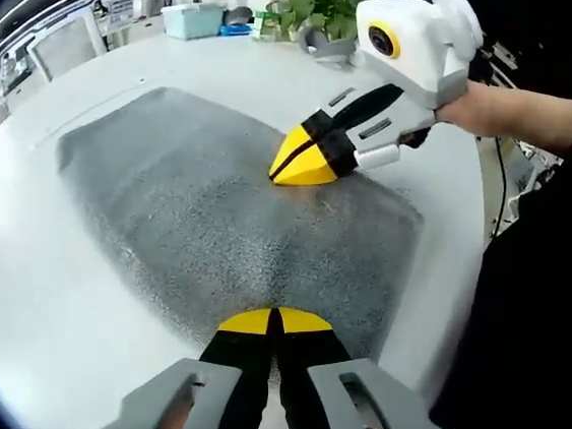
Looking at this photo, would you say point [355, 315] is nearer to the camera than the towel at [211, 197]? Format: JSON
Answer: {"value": true}
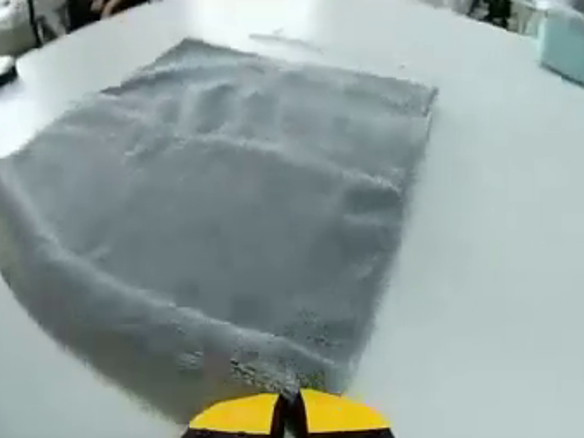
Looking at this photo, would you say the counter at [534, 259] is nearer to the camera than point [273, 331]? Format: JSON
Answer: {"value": false}
